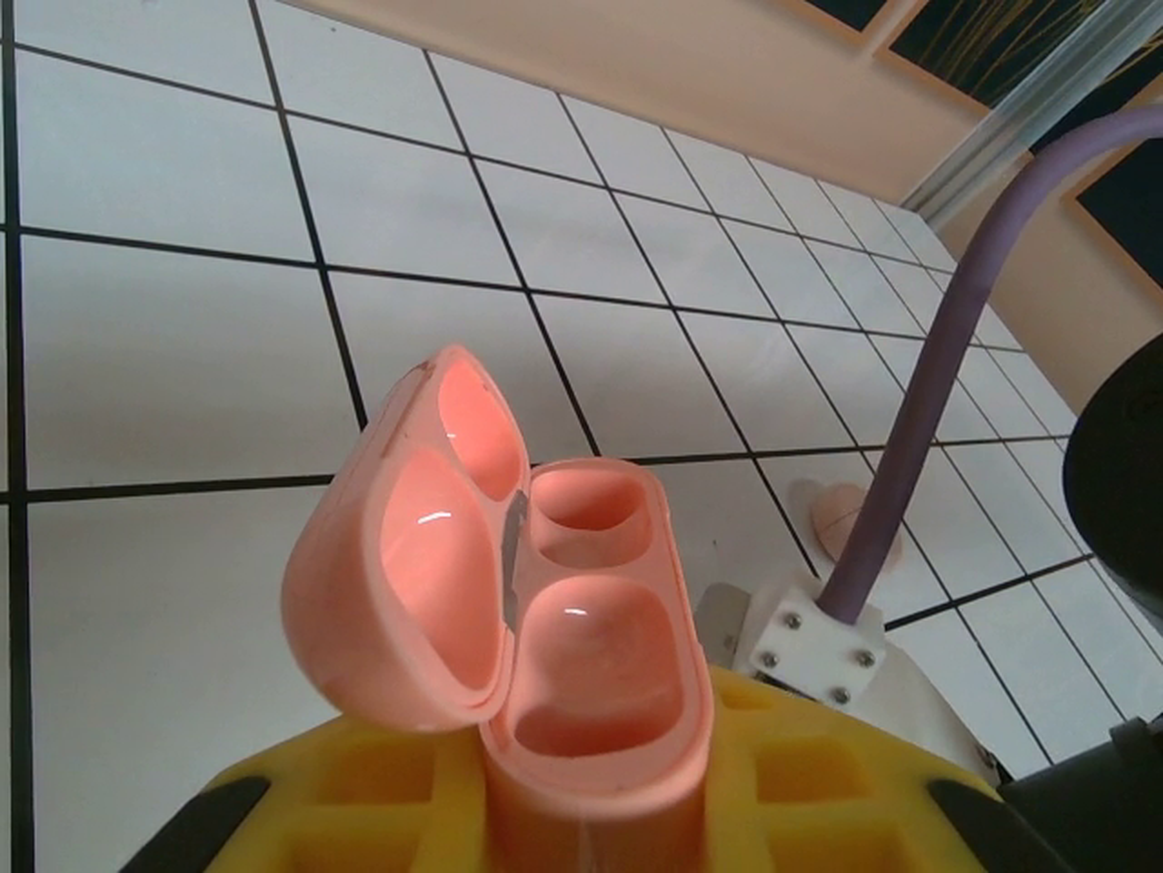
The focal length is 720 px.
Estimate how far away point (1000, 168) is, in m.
0.78
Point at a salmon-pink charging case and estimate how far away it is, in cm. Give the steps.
Position in the image: (591, 708)
Endpoints: (332, 483), (709, 733)
Size in the image = sqrt((709 - 332)**2 + (733 - 483)**2) = 452 px
Real size ~ 4.2 cm
Distance = focal length * real size / size in the image = 720 * 4.2 / 452 = 6.7 cm
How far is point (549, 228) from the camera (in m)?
0.40
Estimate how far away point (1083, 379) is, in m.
0.73
